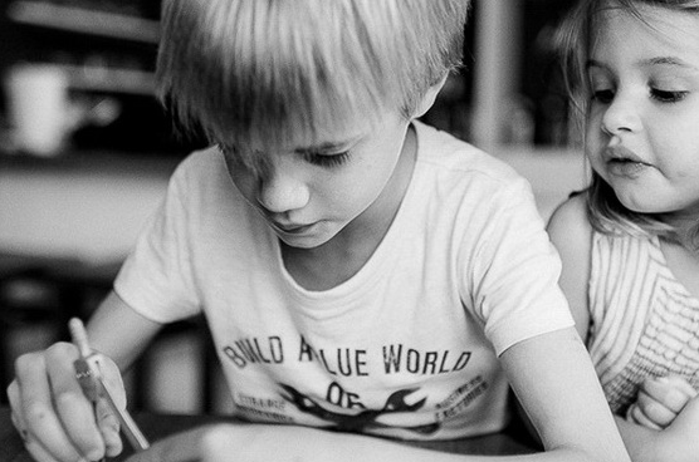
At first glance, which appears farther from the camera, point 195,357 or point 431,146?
point 195,357

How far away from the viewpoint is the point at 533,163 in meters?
3.44

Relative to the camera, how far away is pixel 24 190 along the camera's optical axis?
111 inches

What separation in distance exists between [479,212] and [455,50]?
151 millimetres

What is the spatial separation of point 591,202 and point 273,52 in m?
0.43

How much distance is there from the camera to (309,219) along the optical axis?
659mm

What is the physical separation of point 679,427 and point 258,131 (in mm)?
433

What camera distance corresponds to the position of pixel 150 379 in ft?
7.65

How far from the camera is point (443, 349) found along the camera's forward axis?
0.82 meters

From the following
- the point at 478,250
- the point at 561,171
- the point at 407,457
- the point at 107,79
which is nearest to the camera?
the point at 407,457

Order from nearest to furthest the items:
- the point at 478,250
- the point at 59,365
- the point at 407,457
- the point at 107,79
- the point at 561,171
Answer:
the point at 407,457
the point at 59,365
the point at 478,250
the point at 561,171
the point at 107,79

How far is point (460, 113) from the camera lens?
11.9 ft

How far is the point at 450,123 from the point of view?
3563 mm

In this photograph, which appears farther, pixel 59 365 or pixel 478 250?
pixel 478 250

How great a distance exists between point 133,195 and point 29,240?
396 mm

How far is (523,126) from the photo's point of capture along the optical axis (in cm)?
357

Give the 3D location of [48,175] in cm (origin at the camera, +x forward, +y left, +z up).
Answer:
(278, 94, 17)

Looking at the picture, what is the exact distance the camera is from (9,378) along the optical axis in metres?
2.55

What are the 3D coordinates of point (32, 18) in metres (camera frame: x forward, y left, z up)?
(3.93, 1.39, 0.93)

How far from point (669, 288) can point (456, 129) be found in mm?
2776

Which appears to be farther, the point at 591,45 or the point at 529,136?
the point at 529,136

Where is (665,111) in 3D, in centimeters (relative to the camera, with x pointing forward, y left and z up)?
(75, -28, 11)

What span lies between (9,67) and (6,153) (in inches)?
49.8
